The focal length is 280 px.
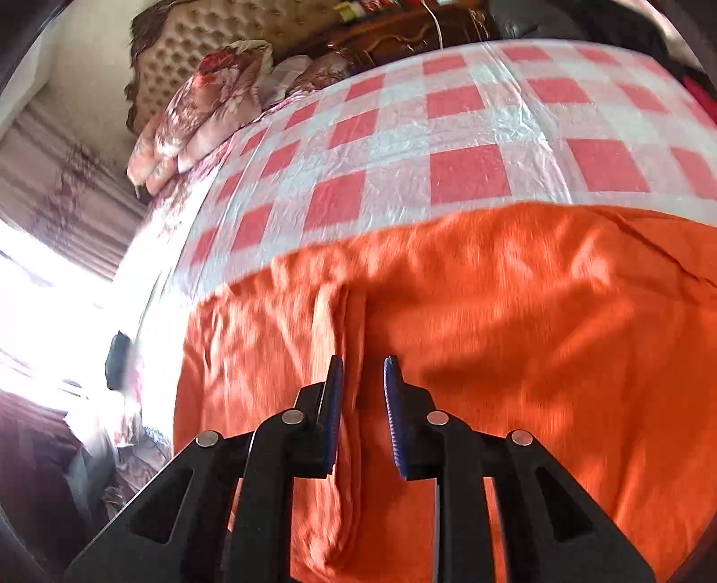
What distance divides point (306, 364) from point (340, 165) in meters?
0.191

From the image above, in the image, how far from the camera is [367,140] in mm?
244

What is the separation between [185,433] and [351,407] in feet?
0.587

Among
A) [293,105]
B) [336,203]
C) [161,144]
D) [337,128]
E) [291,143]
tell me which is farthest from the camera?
[161,144]

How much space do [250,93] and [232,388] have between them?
121.3cm

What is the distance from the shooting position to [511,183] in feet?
0.509

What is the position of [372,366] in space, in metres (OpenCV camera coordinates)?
(0.006, 0.035, 0.141)

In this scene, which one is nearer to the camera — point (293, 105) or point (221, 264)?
point (221, 264)

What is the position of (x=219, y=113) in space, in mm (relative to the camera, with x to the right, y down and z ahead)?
(-592, -774, 852)

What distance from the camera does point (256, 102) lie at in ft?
2.931

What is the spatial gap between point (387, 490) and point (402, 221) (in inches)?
6.60

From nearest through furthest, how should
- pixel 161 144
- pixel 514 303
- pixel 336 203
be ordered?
pixel 514 303, pixel 336 203, pixel 161 144

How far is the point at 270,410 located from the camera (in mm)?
164

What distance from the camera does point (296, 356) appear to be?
0.166 meters

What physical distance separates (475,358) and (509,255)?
0.049 m

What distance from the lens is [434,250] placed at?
0.433ft

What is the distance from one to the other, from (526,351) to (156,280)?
1034 millimetres

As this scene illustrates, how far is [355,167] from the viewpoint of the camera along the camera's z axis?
235mm

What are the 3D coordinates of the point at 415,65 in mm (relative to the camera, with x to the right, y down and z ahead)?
(74, -319, 274)

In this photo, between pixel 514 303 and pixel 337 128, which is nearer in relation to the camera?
pixel 514 303

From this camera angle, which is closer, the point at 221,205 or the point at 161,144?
the point at 221,205

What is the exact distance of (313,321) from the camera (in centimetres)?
16.0

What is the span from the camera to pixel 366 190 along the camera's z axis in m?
0.215
